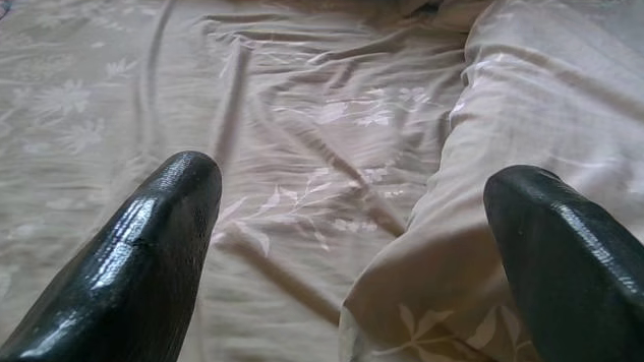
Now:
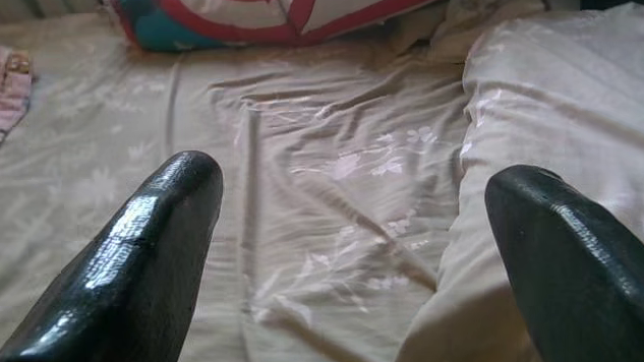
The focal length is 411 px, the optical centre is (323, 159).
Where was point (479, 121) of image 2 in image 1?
[475, 82]
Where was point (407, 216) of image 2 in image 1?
[386, 165]
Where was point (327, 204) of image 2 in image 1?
[305, 145]
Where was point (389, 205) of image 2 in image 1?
[369, 153]
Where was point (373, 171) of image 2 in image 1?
[359, 120]
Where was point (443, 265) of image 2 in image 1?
[414, 211]
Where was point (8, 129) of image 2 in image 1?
out of view
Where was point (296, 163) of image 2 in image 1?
[280, 102]
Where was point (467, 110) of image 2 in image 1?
[465, 73]
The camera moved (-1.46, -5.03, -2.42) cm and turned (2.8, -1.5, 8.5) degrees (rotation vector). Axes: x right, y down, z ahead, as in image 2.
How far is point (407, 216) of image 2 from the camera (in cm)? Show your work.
In image 1: (386, 165)
Lens distortion: small
Corrected for the turn = (386, 165) rotated by (-2.8, 1.5, -8.5) degrees = (399, 175)
Shift in y = 175 − 216 = -41 px
Pixels from centre = 175 − 159 = 16 px
Depth = (focal length × move down − pixels from centre × move ahead) / shift = (411 × (-5.03) − 16 × (-2.42)) / (-41) = (-2067.33 − (-38.72)) / (-41) = -2028.61 / (-41) = 49.5 cm
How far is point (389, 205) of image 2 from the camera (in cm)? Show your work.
In image 1: (369, 153)
Lens distortion: small
Corrected for the turn = (369, 153) rotated by (-2.8, 1.5, -8.5) degrees = (380, 165)
Shift in y = 165 − 205 = -40 px
Pixels from centre = 165 − 159 = 6 px
Depth = (focal length × move down − pixels from centre × move ahead) / shift = (411 × (-5.03) − 6 × (-2.42)) / (-40) = (-2067.33 − (-14.52)) / (-40) = -2052.81 / (-40) = 51.3 cm
